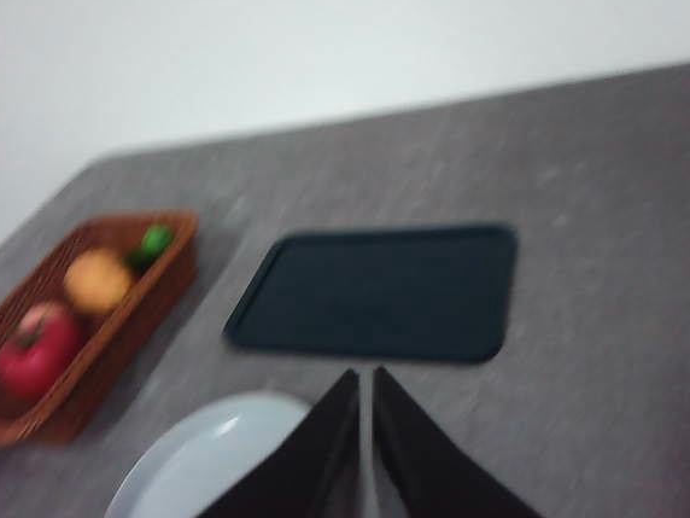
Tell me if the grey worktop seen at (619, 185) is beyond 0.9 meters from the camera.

no

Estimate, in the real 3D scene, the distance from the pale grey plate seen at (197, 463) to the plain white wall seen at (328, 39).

Close to 0.556 meters.

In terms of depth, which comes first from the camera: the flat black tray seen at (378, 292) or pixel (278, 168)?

The flat black tray seen at (378, 292) is the nearer one.

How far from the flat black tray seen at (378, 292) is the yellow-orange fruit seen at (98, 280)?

Best guess: 0.295 meters.

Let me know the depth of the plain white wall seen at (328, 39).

Somewhere near 0.736 meters.

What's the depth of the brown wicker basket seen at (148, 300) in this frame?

The brown wicker basket seen at (148, 300) sits about 0.558 meters away.

